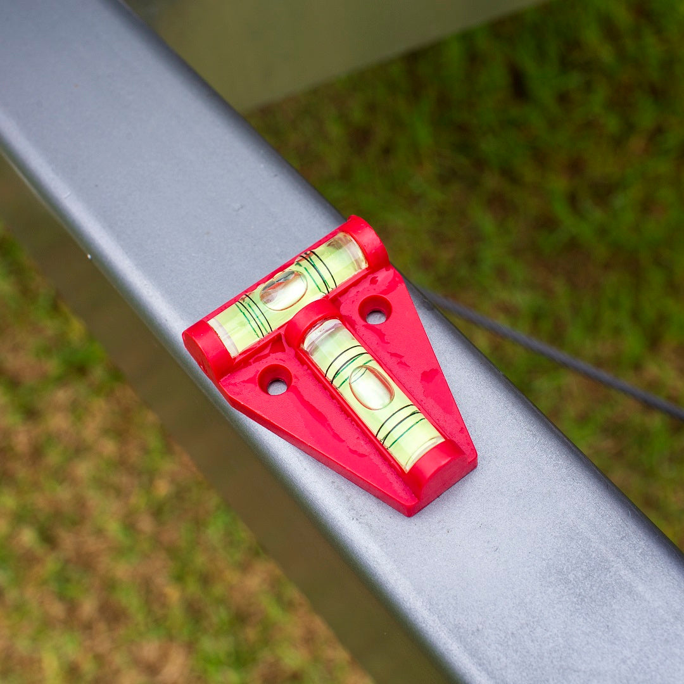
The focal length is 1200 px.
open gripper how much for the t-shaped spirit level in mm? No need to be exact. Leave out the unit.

45

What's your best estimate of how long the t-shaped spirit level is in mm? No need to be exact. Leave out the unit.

67

